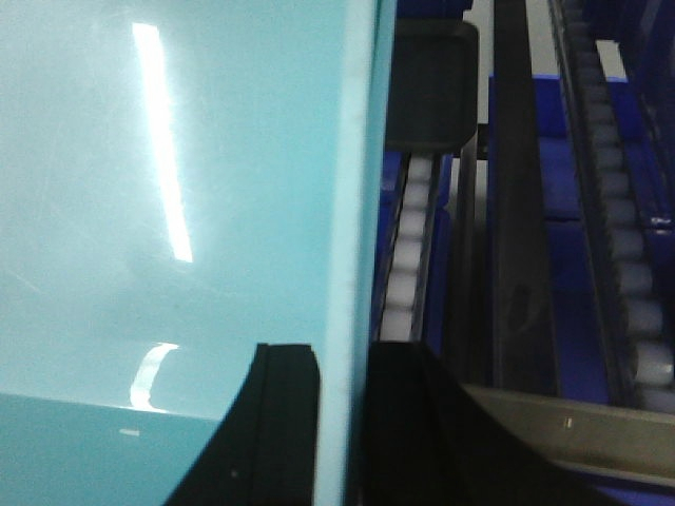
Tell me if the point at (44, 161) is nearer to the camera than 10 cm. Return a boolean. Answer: False
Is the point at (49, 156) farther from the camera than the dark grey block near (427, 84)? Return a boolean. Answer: False
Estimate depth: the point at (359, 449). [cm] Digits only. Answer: 8.0
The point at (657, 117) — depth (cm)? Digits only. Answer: 47.7
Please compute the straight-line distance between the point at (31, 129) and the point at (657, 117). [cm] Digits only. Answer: 49.6
